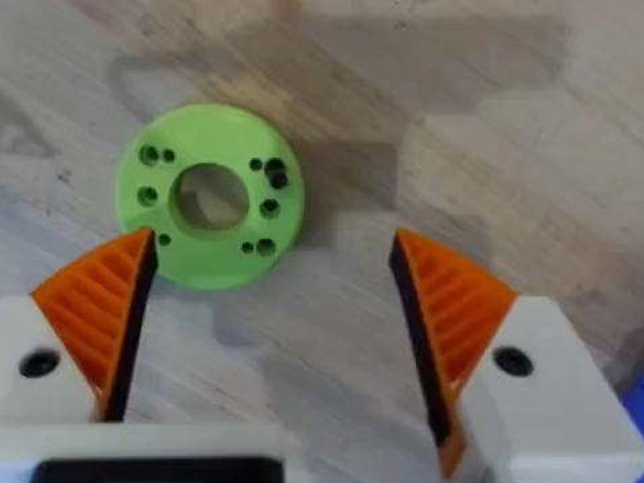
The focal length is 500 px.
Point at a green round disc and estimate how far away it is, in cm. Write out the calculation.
Position in the image: (202, 134)
Edges: (152, 122), (272, 265)
Size in the image = √((272 − 152)² + (265 − 122)²) = 187 px
Real size ≈ 8.5 cm
Depth = focal length × real size ÷ size in the image = 500 × 8.5 ÷ 187 = 22.7 cm
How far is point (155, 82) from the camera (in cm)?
23.3
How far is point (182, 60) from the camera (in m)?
0.230
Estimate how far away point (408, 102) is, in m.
0.233
